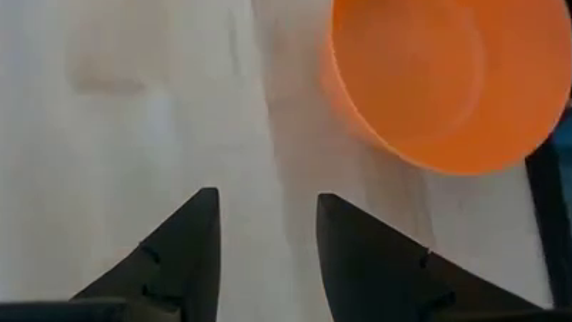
**How much distance separates the camera from the orange bowl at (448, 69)? Round it. Don't use digits.**
Twenty-five centimetres.

**For alignment with the orange bowl, what lateral step should the arm take? Round it. Don't use digits.**
Eleven centimetres right.

